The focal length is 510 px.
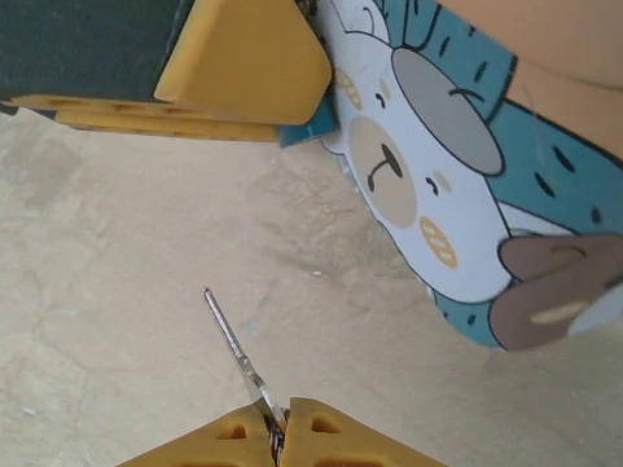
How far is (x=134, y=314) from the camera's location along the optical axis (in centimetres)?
22.1

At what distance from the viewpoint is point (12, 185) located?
0.29 m

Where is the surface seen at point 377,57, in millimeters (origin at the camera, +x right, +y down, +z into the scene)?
(12, -31, 93)

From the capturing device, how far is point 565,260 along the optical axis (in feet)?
0.24

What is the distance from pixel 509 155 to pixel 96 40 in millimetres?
71

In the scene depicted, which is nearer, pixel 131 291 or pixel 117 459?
pixel 117 459

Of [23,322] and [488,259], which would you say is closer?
[488,259]

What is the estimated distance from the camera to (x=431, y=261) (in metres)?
0.10

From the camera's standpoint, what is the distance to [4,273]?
26.1 cm

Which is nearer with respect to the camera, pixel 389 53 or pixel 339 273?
pixel 389 53

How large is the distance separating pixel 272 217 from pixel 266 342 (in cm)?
5.3

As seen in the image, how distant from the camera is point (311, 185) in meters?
0.22

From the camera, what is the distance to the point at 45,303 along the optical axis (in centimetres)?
24.2

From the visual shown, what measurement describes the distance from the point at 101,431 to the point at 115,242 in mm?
88

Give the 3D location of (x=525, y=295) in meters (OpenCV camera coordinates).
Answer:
(0.033, 0.010, 0.080)

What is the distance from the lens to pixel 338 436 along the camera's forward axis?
7.8 centimetres

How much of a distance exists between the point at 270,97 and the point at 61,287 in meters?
0.18

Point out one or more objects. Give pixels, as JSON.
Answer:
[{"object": "thin key", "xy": [235, 348]}]
